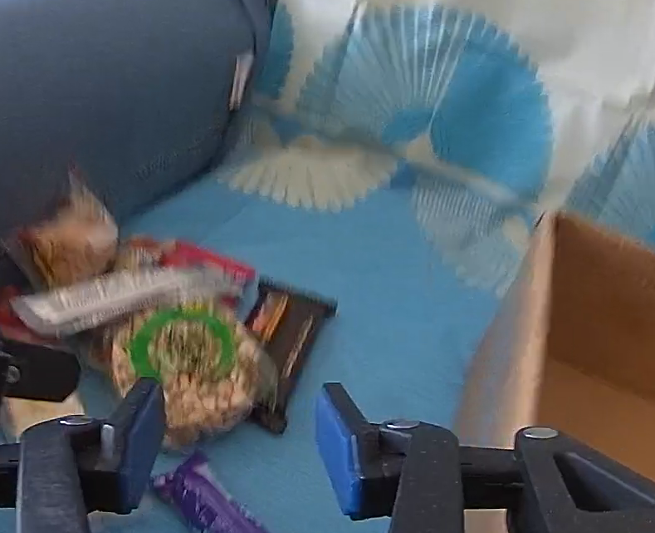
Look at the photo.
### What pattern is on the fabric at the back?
It has large fan-like or shell-like shapes in blue and cream.

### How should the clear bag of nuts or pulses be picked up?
Grip it gently around the middle so the thin plastic doesn't tear.

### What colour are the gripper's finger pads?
Blue

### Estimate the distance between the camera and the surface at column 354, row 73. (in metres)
0.619

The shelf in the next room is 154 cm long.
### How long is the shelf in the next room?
The shelf in the next room is 154 cm long.

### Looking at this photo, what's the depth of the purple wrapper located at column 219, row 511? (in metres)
0.278

